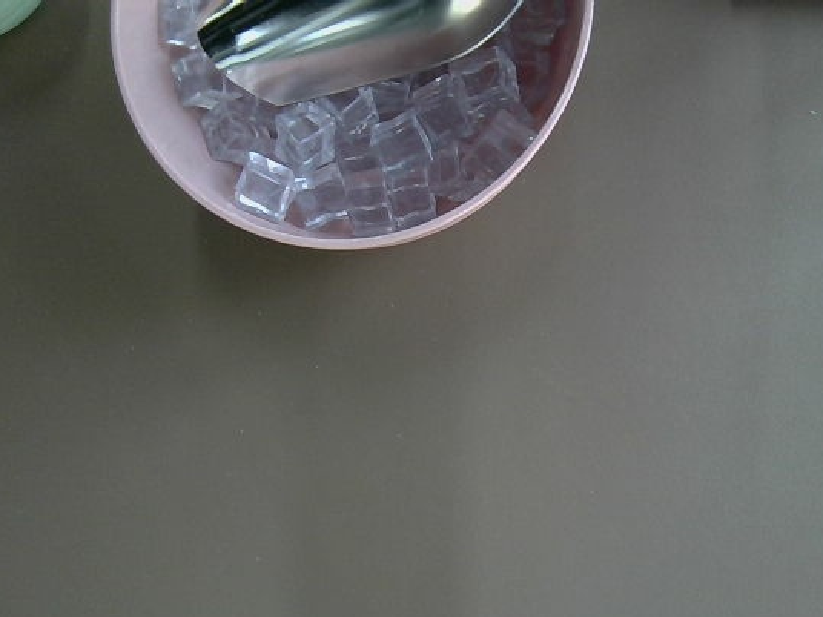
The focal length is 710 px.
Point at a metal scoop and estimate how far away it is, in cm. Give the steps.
Location: (346, 40)
Edge pixels: (206, 52), (469, 52)
Size in pixels = 469 - 206 = 263 px
Physical size ≈ 12.3 cm
Distance = focal length · physical size / size in pixels = 710 · 12.3 / 263 = 33.2 cm
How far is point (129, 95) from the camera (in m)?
0.312
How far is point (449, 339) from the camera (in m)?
0.384
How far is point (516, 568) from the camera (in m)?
0.378
